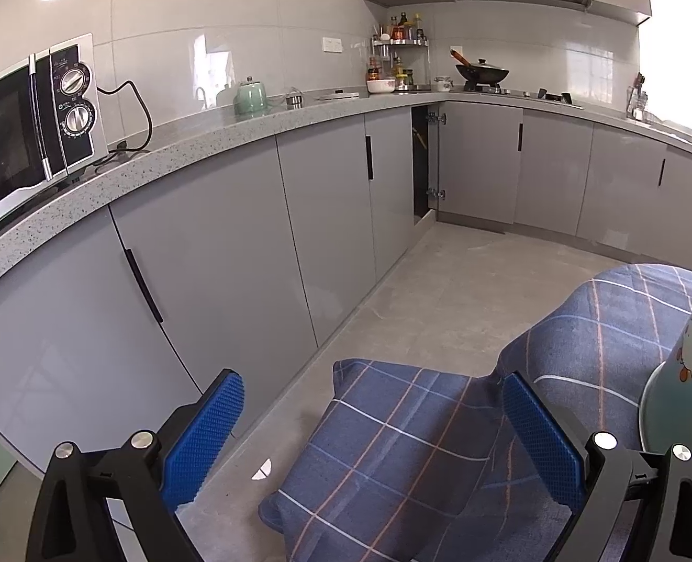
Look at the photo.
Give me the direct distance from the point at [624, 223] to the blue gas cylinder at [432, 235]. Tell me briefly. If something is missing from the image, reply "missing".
missing
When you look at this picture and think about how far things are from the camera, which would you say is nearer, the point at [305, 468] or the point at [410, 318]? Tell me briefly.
The point at [305, 468] sits closer.
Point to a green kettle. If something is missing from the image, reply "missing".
[252, 97]
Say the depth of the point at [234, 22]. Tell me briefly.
Its depth is about 0.924 metres.
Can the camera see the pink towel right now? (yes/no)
no
